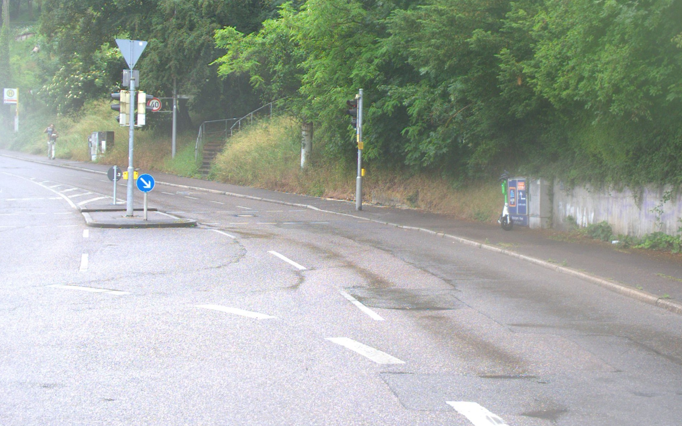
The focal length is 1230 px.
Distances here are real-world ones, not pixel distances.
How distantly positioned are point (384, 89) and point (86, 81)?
3617 cm

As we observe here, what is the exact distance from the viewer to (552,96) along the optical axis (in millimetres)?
23800

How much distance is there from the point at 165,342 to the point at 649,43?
10915 millimetres

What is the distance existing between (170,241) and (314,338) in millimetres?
12464

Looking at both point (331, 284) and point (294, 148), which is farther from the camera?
point (294, 148)

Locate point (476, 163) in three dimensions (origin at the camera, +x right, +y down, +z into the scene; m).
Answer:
(3.66, -1.31, 33.17)

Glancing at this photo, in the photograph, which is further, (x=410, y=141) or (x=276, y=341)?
(x=410, y=141)

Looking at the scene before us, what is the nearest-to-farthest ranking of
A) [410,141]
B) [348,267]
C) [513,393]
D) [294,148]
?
[513,393] < [348,267] < [410,141] < [294,148]

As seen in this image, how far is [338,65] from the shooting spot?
34640 mm

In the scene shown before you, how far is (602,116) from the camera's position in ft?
77.5

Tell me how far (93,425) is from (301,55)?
35.0 metres

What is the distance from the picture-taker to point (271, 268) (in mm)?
18621

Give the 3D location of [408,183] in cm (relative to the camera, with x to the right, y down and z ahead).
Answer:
(195, -85, 3583)

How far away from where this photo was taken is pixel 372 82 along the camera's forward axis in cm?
3458

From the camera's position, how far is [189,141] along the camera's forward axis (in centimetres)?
5380

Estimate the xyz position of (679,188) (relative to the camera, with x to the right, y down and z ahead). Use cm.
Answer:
(575, -41, 2095)

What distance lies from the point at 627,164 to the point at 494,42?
3.82 metres

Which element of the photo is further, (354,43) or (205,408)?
(354,43)

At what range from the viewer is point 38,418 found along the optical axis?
7.83 metres

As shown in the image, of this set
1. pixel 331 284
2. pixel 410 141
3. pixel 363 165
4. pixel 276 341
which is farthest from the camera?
pixel 363 165

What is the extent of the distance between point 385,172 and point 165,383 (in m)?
28.5

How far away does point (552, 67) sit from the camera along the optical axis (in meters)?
22.7

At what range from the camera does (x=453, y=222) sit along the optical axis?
2898 cm
